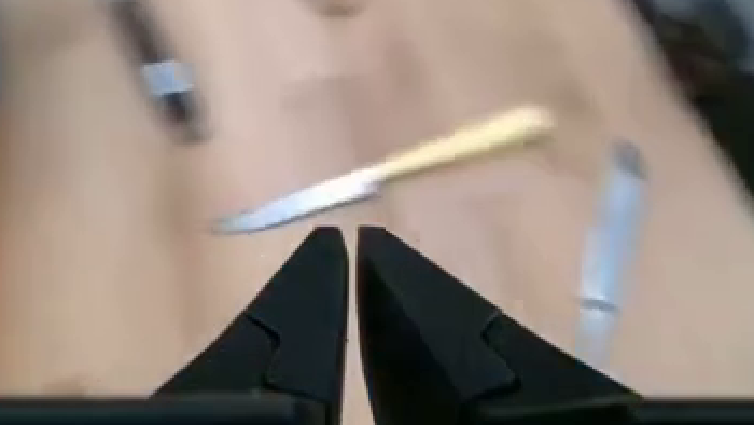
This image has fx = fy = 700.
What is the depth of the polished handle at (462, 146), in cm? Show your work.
Actual size ≈ 11.8 cm
Edges: (379, 178), (549, 115)
Size in the image = √((549 − 379)² + (178 − 115)²) = 181 px
Distance = focal length × actual size / size in the image = 700 × 11.8 / 181 = 45.6 cm
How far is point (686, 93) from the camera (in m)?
0.433
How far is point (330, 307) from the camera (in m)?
0.077
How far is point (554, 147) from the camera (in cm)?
43.7
